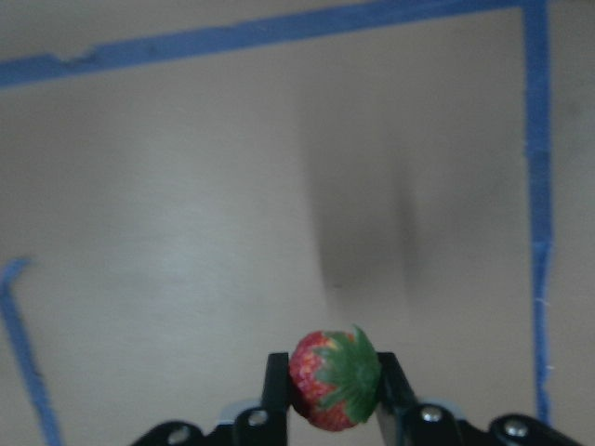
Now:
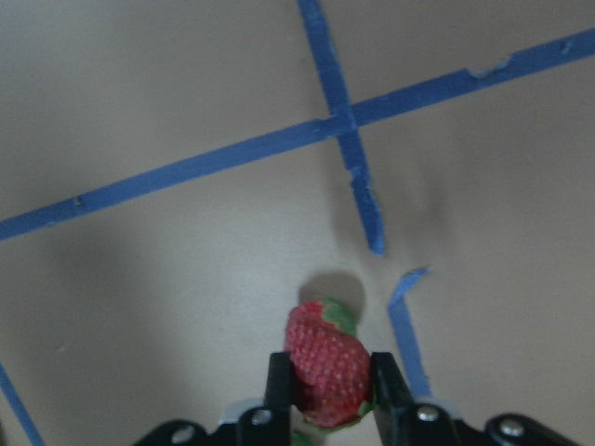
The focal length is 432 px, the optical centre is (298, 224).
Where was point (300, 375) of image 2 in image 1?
moved
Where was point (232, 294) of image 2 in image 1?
out of view
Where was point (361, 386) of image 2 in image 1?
moved
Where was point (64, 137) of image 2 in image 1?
out of view
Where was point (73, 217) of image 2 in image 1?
out of view
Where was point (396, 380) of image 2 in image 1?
on the gripper
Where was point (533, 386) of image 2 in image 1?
[241, 384]
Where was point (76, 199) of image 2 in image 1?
out of view
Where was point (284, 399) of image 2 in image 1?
on the gripper
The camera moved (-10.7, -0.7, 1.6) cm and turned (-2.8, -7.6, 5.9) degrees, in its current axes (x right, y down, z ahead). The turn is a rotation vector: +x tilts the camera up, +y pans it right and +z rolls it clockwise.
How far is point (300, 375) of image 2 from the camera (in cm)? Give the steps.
In image 1: it moved, so can't triangulate
Depth ≈ 14.6 cm
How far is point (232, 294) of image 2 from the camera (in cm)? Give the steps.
In image 1: out of view, so can't triangulate
Depth ≈ 22.0 cm
